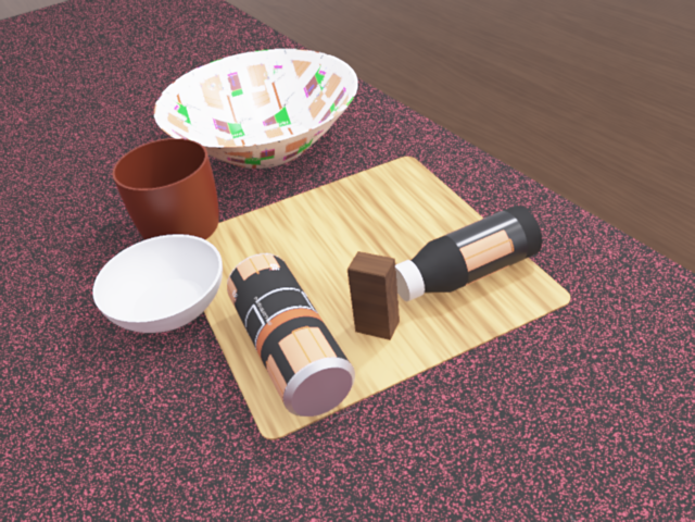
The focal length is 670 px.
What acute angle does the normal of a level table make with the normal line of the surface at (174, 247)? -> 69°
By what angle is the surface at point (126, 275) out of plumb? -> 34°
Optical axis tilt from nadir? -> 49°
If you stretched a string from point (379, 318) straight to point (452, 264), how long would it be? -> 7.2cm
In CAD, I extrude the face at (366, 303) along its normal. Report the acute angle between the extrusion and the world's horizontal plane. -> 0°
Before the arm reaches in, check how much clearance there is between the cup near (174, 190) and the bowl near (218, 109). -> 1.0cm
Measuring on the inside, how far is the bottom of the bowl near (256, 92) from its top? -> 6.2cm
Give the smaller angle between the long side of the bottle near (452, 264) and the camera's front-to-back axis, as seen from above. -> 68°
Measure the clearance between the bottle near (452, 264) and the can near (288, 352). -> 7.1cm
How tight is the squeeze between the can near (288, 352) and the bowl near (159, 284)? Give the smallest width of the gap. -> 0.8cm
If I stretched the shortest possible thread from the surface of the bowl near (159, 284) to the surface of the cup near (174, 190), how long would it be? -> 2.0cm
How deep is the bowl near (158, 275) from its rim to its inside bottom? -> 3.2cm
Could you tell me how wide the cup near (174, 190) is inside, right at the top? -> 8.2cm
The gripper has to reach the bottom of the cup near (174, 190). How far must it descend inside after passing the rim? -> 7.1cm
